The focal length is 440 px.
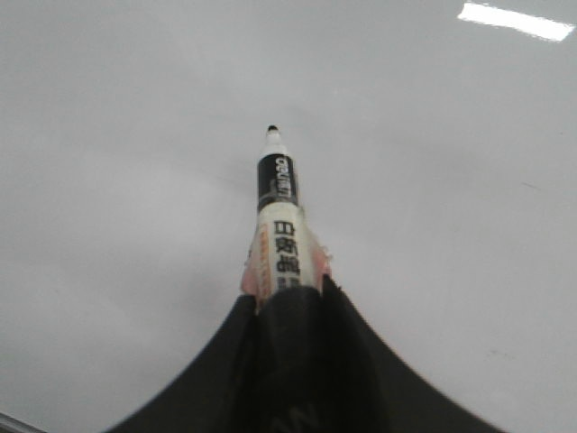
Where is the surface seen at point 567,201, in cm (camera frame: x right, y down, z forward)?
(13.5, -0.2, 21.4)

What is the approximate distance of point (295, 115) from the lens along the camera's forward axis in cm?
23.7

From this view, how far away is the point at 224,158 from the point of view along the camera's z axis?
254mm

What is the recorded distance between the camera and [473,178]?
22.2cm

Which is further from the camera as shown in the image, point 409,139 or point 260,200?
point 409,139

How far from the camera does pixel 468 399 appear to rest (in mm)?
273

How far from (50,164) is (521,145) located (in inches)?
10.89

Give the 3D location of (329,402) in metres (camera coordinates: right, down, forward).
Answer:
(0.007, 0.030, 0.068)

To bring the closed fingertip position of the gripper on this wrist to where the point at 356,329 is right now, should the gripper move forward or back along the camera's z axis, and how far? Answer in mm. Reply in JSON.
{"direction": "back", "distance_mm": 27}

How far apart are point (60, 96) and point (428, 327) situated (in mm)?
262

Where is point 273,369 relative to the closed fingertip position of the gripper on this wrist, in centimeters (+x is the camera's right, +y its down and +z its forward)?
(-0.5, -0.2, -3.6)

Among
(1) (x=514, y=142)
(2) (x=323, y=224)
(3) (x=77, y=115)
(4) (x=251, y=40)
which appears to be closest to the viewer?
(1) (x=514, y=142)

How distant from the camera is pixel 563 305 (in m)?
0.234

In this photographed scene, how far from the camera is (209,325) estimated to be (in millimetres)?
305

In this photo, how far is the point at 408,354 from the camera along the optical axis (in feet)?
0.895

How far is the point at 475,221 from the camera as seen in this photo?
9.02 inches

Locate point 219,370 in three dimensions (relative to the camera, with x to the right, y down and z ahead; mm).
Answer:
(-12, 29, 79)

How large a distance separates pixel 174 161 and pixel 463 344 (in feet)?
0.653

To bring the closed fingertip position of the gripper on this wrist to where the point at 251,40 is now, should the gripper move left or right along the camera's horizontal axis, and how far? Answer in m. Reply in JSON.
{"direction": "left", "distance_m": 0.021}

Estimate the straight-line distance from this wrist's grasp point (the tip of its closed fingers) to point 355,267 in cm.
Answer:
14.6

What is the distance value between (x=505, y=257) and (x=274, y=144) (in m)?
0.148

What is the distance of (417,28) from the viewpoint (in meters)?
0.213

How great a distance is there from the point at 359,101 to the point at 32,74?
20.5 cm

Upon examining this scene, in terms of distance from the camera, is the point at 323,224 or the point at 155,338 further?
the point at 155,338

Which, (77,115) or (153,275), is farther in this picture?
(153,275)

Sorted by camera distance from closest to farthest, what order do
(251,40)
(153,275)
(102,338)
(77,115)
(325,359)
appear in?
1. (325,359)
2. (251,40)
3. (77,115)
4. (153,275)
5. (102,338)

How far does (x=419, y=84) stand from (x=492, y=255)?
9.7cm
